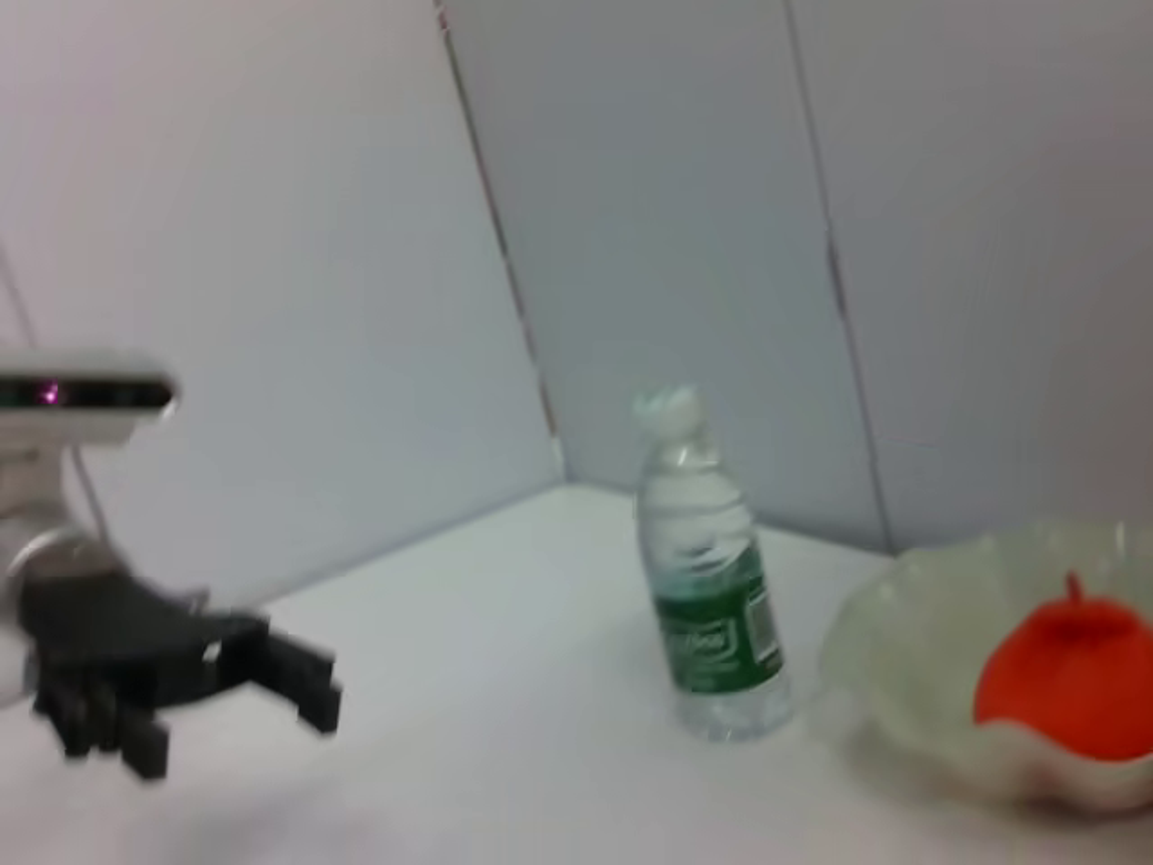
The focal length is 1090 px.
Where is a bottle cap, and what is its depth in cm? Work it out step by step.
Location: (671, 413)
Opposite edges: (640, 422), (701, 407)
Apparent span = sqrt((701 - 640)**2 + (422 - 407)**2) = 63 px
Real span ~ 3.1 cm
Depth = focal length * real span / apparent span = 1090 * 3.1 / 63 = 53.6 cm
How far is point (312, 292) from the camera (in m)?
0.934
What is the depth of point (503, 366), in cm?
104.0
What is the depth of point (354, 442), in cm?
96.7
